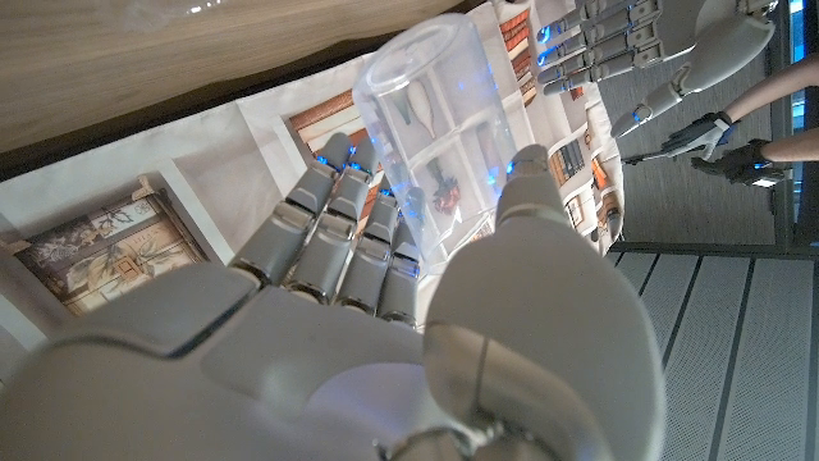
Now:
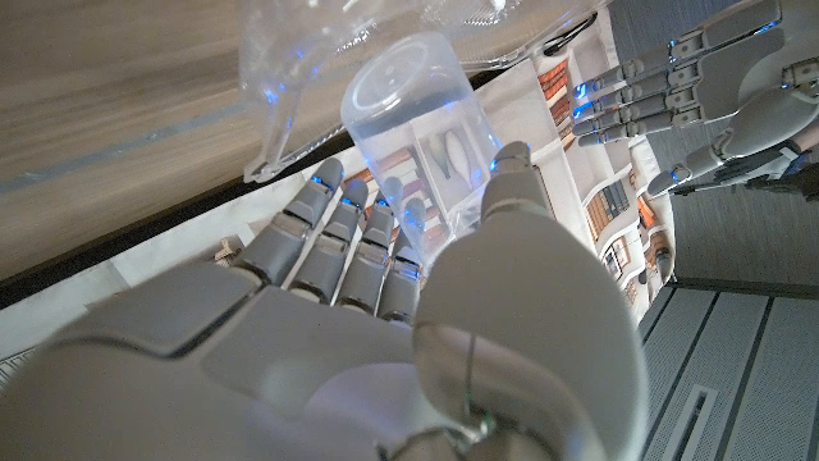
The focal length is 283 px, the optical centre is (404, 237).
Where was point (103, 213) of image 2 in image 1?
out of view
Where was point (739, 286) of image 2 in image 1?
[675, 247]
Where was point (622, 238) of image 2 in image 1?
[577, 197]
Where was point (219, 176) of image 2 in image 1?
[127, 95]
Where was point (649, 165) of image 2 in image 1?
[604, 127]
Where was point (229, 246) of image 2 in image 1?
[150, 184]
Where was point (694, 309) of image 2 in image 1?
[638, 270]
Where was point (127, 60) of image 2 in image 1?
out of view
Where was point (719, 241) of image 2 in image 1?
[661, 207]
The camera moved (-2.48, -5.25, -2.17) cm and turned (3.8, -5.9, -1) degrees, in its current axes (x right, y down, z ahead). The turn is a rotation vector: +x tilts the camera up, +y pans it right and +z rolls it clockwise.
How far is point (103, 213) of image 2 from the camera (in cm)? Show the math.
Match in image 1: out of view, so can't triangulate
Depth by eye ≈ 28.1 cm
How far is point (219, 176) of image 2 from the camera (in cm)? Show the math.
Match in image 1: (127, 95)
Lens distortion: small, but non-square pixels can throw off triangulation
Depth by eye ≈ 36.7 cm
